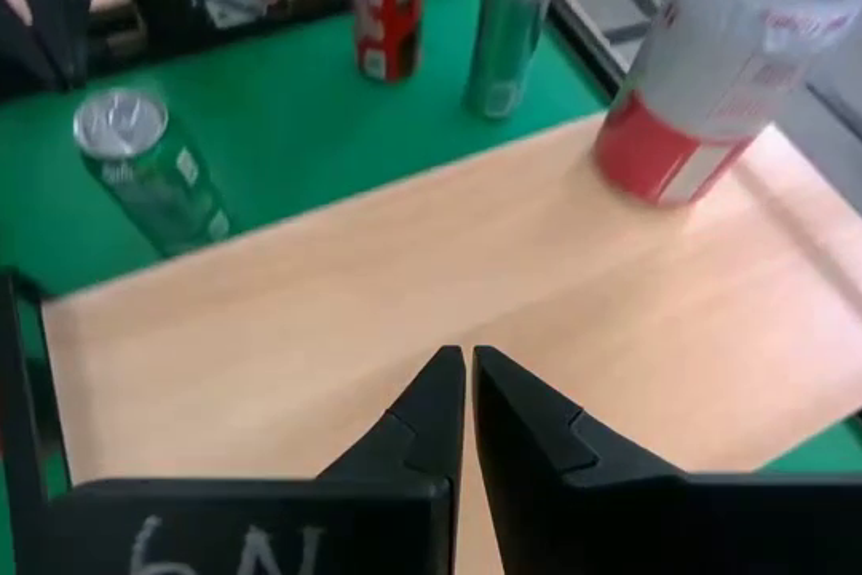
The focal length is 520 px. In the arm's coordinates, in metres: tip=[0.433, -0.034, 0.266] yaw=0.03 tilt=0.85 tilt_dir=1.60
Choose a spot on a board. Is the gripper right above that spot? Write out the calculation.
Board: at (449, 288)
Where the gripper would land: (446, 466)
Offset right in the picture ≈ 0.002 m
Offset up in the picture ≈ 0.083 m
Picture right, in the arm's axes = (cos(yaw), sin(yaw)) = (cos(0.03), sin(0.03)) = (1.000, 0.030)
Picture up, in the arm's axes = (-sin(yaw), cos(yaw)) = (-0.030, 1.000)
Move = offset right × picture right + offset up × picture up = 0.002 × (1.000, 0.030) + 0.083 × (-0.030, 1.000) = (0.000, 0.083) m
New position = tip + move = (0.433, -0.034) + (0.000, 0.083) = (0.433, 0.049) m
Length of the move = √(0.000² + 0.083²) = 0.083 m
Lined up (within 0.02 m)? 0.083 ≥ 0.02, so no
